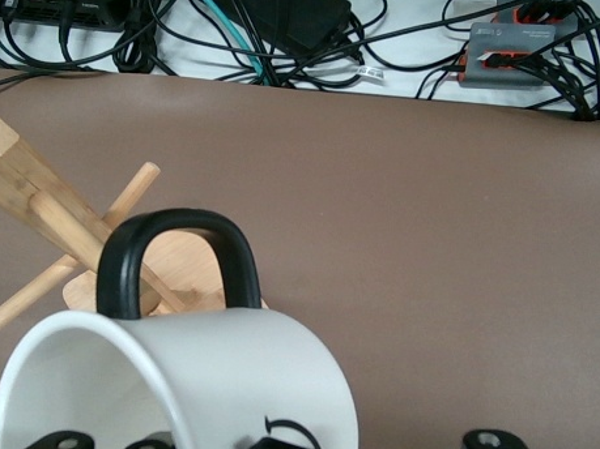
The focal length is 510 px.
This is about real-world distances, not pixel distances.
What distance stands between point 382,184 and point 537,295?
0.639 ft

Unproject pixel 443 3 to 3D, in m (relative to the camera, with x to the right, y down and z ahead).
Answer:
(0.179, -0.277, 0.642)

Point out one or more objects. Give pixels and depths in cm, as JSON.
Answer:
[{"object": "cup", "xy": [243, 376], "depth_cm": 14.0}]

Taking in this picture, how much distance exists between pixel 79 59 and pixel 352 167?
351 mm

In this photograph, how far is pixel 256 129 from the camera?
1.857 ft

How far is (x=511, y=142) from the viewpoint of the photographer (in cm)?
57.4

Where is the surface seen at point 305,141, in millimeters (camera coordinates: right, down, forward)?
(5, -92, 564)

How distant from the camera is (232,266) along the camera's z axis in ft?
0.60

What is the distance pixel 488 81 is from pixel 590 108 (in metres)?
0.12

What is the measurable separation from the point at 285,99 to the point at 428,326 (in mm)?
292

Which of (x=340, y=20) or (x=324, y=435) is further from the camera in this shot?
(x=340, y=20)

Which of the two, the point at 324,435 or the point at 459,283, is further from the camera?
the point at 459,283

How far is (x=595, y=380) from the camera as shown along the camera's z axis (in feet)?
1.62

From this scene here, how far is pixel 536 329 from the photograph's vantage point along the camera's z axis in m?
0.51

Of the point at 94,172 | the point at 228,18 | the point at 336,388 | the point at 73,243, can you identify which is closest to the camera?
the point at 336,388

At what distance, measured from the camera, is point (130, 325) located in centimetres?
13.8

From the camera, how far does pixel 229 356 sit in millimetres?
142

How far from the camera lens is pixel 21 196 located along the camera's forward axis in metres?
0.19
